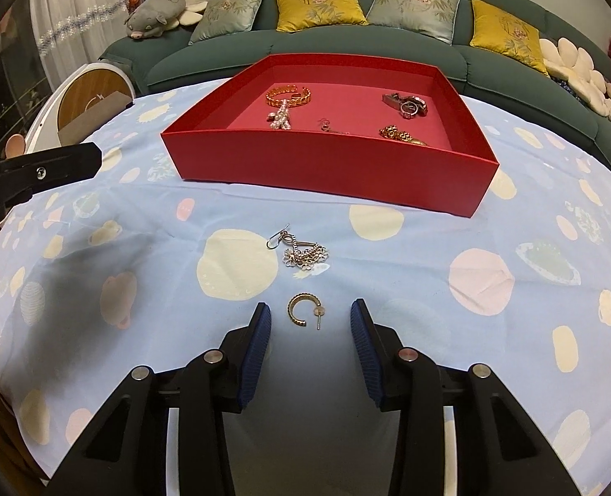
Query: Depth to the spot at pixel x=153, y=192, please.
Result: around 7.9 in
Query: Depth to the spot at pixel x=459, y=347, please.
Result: around 4.2 in
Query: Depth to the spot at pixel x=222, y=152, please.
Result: around 6.5 in
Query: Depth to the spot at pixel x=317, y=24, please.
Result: around 31.9 in
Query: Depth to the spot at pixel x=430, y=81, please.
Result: around 10.2 in
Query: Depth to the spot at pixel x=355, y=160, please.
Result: around 5.7 in
